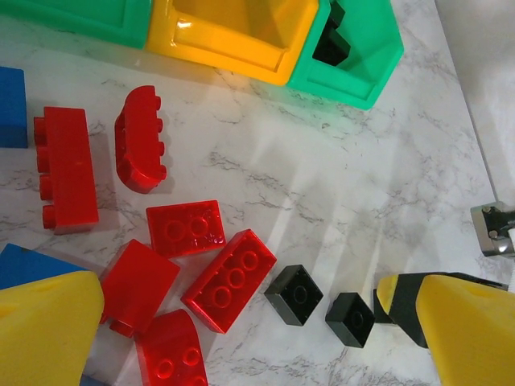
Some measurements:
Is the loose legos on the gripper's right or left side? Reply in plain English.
It's left for the loose legos.
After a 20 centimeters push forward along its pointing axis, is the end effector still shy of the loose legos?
no
